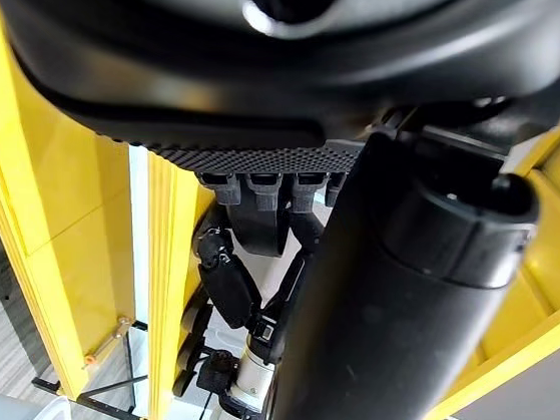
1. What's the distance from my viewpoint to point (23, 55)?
Maybe 5.4 centimeters.
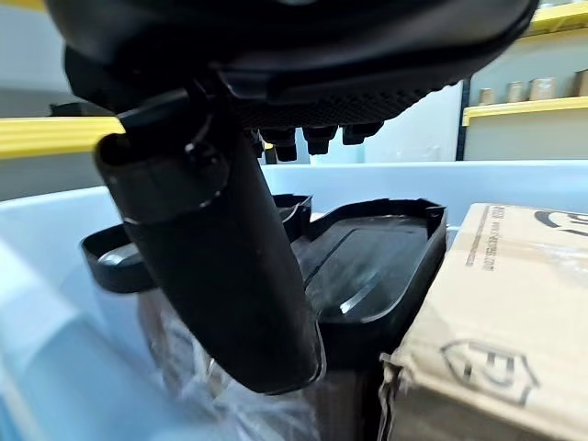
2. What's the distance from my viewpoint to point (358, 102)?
Maybe 7.1 centimeters.
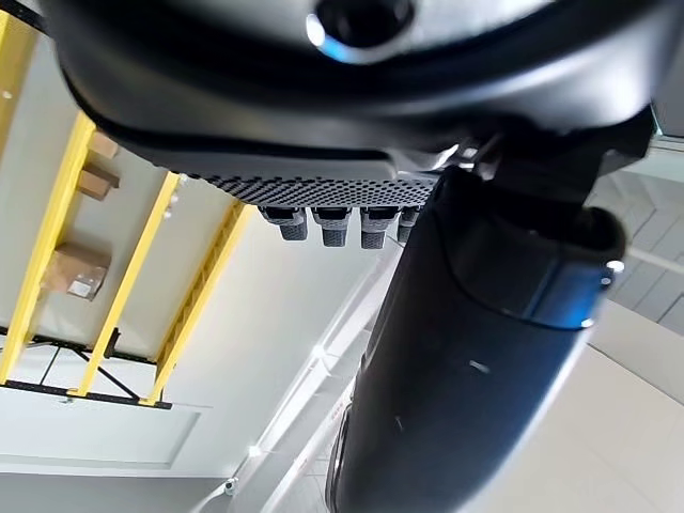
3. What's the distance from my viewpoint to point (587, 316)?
Maybe 5.3 centimeters.
